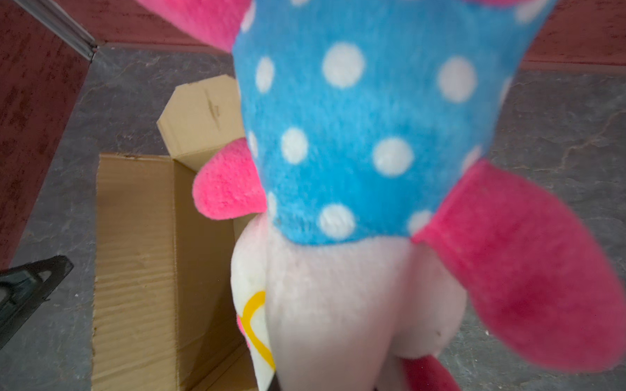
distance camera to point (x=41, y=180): 535 mm
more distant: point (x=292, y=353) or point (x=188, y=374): point (x=188, y=374)
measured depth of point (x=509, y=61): 46 mm
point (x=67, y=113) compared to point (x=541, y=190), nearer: point (x=541, y=190)
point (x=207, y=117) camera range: 264 mm
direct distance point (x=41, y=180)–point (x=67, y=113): 157 mm
